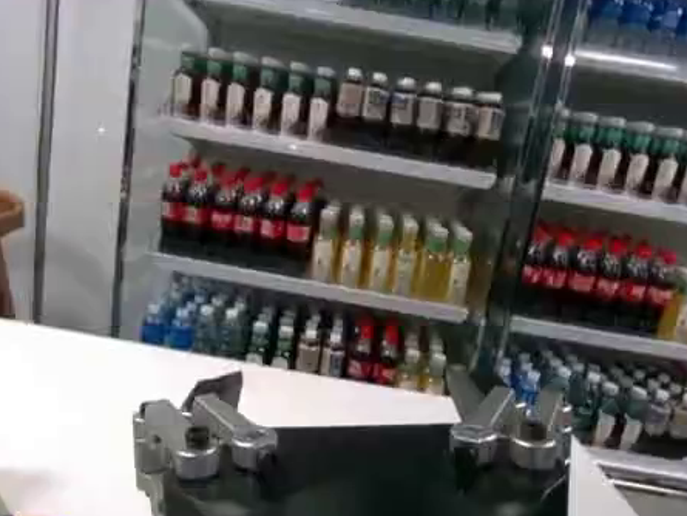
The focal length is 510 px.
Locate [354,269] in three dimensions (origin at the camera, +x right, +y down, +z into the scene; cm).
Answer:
(2.8, 3.2, 137.5)

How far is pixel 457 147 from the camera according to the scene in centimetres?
135.5

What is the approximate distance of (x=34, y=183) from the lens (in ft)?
6.422

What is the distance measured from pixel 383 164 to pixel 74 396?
3.146 feet

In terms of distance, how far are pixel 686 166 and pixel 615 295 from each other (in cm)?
37.7

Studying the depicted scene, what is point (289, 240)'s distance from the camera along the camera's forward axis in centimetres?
136.6

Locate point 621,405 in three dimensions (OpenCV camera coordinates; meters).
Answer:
(0.775, 0.412, 1.415)

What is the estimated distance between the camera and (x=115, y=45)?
6.077ft

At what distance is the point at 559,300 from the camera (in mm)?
1393

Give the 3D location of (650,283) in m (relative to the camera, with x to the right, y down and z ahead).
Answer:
(0.819, 0.069, 1.364)

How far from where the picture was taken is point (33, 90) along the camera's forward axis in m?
1.900

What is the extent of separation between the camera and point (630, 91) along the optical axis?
147.9cm

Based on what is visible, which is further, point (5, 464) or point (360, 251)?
point (360, 251)

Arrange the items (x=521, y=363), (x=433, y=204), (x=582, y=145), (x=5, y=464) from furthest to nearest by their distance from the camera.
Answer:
(x=433, y=204) → (x=521, y=363) → (x=582, y=145) → (x=5, y=464)

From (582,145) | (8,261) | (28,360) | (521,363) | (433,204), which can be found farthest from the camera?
(8,261)

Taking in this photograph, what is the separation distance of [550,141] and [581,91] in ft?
1.315

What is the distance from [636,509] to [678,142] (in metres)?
0.978

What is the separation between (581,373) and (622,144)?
0.627 meters

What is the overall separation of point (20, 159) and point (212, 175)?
1.044 meters

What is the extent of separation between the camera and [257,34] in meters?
1.571

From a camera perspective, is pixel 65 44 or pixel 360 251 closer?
pixel 360 251

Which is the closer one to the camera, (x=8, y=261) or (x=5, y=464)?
(x=5, y=464)

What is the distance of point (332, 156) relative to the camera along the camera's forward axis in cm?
132.3
